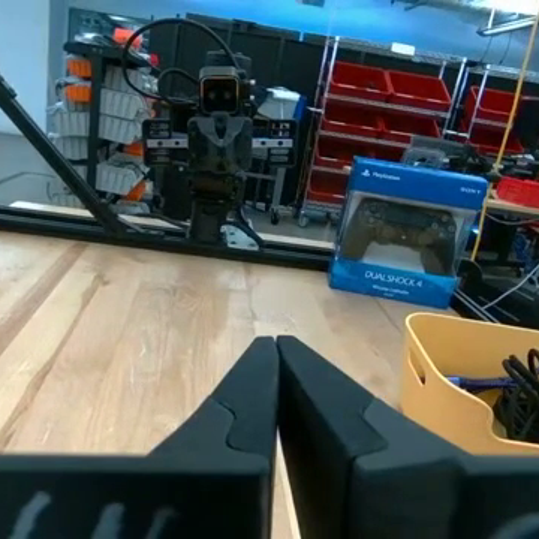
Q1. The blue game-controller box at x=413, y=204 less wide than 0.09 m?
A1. No

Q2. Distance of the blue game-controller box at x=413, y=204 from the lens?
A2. It's 0.647 m away.

